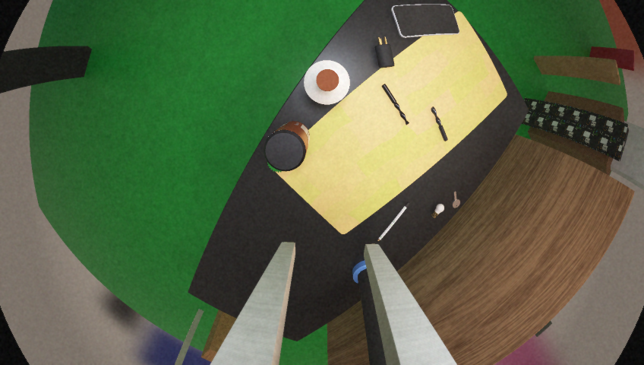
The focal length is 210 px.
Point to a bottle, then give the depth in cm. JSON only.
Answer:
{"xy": [326, 82], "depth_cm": 25.8}

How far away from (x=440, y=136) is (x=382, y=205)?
212 mm

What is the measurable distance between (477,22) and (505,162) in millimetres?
1097

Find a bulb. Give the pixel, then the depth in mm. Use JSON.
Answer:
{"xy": [437, 210], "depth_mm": 483}

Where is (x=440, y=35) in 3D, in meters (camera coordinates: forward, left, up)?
(0.336, -0.256, 0.317)

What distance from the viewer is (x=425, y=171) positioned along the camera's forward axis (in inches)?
18.08

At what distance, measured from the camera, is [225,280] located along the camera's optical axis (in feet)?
2.00

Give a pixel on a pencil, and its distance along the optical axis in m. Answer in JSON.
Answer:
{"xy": [394, 220], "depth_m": 0.505}

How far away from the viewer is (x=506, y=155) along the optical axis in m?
0.58

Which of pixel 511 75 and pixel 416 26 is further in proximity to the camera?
pixel 511 75

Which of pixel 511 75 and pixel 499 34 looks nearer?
pixel 499 34

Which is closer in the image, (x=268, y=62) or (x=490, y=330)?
(x=490, y=330)

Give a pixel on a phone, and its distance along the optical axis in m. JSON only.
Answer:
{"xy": [424, 20], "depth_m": 0.319}

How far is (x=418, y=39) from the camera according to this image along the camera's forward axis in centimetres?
34.5

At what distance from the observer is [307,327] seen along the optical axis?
71.3cm

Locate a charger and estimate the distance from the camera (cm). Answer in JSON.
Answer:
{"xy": [384, 54], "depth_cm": 34.0}

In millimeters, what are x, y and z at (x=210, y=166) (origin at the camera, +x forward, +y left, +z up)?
(1282, 733, 103)

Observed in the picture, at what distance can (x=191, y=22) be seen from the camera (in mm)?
903

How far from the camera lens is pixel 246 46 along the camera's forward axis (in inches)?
39.29

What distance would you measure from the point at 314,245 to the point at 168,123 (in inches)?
51.79

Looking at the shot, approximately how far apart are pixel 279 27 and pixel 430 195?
3.710 feet

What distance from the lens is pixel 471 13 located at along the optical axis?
33.57 inches

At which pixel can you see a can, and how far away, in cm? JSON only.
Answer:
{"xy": [287, 146], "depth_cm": 31.5}
